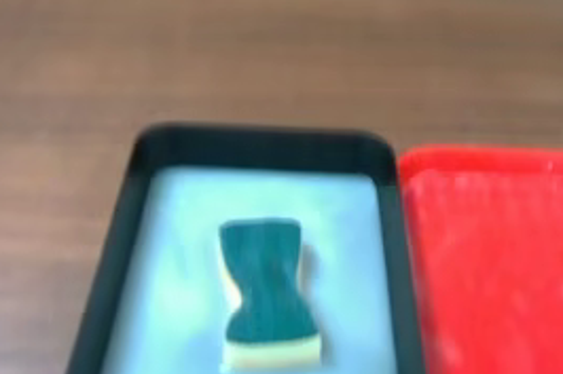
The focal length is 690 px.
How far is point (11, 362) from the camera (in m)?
0.390
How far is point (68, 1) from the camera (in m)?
0.710
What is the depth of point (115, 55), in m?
0.636
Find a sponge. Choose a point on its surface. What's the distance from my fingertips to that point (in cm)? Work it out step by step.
Where the fingertips would meet: at (313, 330), depth ≈ 9.5 cm
Sponge: at (269, 328), depth ≈ 38.8 cm
Forward = object depth - fingertip depth = 38.8 - 9.5 = 29.3 cm
Right of the fingertips ≈ -2.8 cm
Down from the fingertips ≈ 10.3 cm
Distance = √(forward² + right² + down²) = √(29.3² + (-2.8)² + 10.3²) = 31.2 cm
